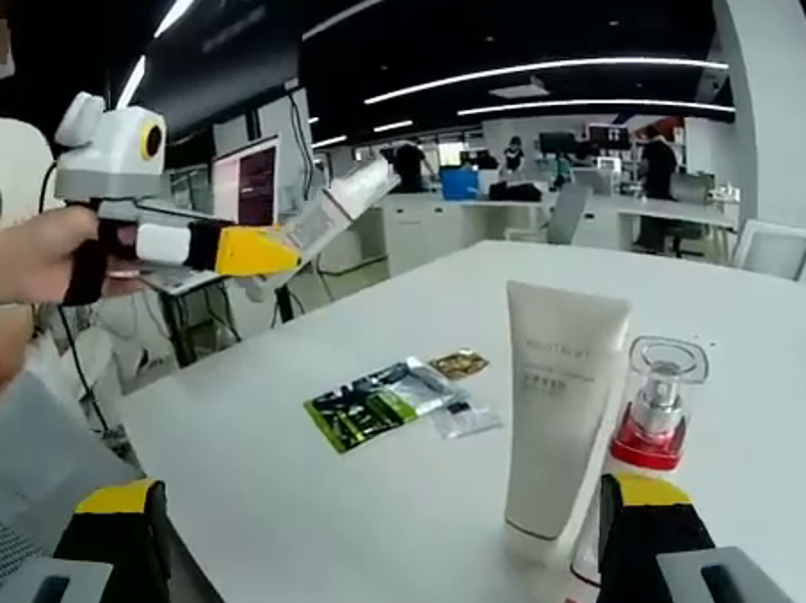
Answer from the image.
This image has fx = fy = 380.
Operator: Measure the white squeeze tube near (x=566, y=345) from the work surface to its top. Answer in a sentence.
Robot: As it sits, the white squeeze tube near (x=566, y=345) is 7.3 inches tall.
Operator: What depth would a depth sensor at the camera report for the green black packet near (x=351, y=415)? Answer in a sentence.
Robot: The range from the camera to the green black packet near (x=351, y=415) is 16.0 inches.
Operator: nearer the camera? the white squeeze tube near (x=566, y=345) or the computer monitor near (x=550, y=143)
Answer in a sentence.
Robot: In this photo, of the white squeeze tube near (x=566, y=345) and the computer monitor near (x=550, y=143), the one closer to the camera is the white squeeze tube.
